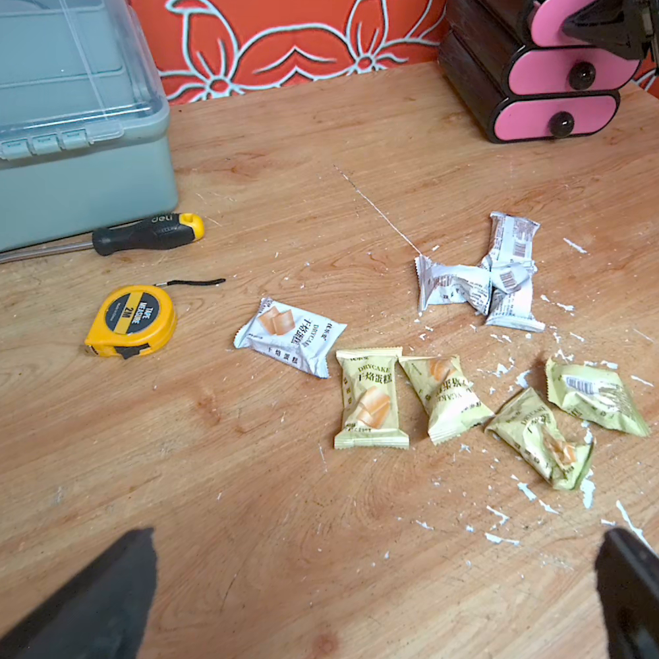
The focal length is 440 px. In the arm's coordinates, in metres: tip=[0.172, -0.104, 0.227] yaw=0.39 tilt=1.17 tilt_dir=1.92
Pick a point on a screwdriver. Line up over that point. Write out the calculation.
Screwdriver: pixel (163, 232)
Going straight down, the gripper lands at: (335, 642)
Gap right in the picture ≈ -0.177 m
Gap up in the picture ≈ 0.291 m
Picture right, in the arm's axes = (cos(yaw), sin(yaw)) = (cos(0.39), sin(0.39)) = (0.925, 0.380)
Picture up, in the arm's axes = (-sin(yaw), cos(yaw)) = (-0.380, 0.925)
Move = gap right × picture right + gap up × picture up = -0.177 × (0.925, 0.380) + 0.291 × (-0.380, 0.925) = (-0.274, 0.202) m
New position = tip + move = (0.172, -0.104) + (-0.274, 0.202) = (-0.102, 0.098) m
Length of the move = √((-0.274)² + 0.202²) = 0.340 m
Lined up before the move (within 0.02 m)? 0.340 ≥ 0.02, so no
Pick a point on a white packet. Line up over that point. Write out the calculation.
White packet: pixel (286, 333)
Going straight down, the gripper lands at: (335, 642)
Gap right in the picture ≈ -0.050 m
Gap up in the picture ≈ 0.195 m
Picture right, in the arm's axes = (cos(yaw), sin(yaw)) = (cos(0.39), sin(0.39)) = (0.925, 0.380)
Picture up, in the arm's axes = (-sin(yaw), cos(yaw)) = (-0.380, 0.925)
Move = gap right × picture right + gap up × picture up = -0.050 × (0.925, 0.380) + 0.195 × (-0.380, 0.925) = (-0.120, 0.161) m
New position = tip + move = (0.172, -0.104) + (-0.120, 0.161) = (0.052, 0.057) m
Length of the move = √((-0.120)² + 0.161²) = 0.201 m
Lined up before the move (within 0.02 m)? 0.201 ≥ 0.02, so no
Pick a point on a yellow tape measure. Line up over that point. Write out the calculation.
Yellow tape measure: pixel (133, 328)
Going straight down, the gripper lands at: (335, 642)
Gap right in the picture ≈ -0.170 m
Gap up in the picture ≈ 0.188 m
Picture right, in the arm's axes = (cos(yaw), sin(yaw)) = (cos(0.39), sin(0.39)) = (0.925, 0.380)
Picture up, in the arm's axes = (-sin(yaw), cos(yaw)) = (-0.380, 0.925)
Move = gap right × picture right + gap up × picture up = -0.170 × (0.925, 0.380) + 0.188 × (-0.380, 0.925) = (-0.229, 0.109) m
New position = tip + move = (0.172, -0.104) + (-0.229, 0.109) = (-0.057, 0.005) m
Length of the move = √((-0.229)² + 0.109²) = 0.254 m
Lined up before the move (within 0.02 m)? 0.254 ≥ 0.02, so no
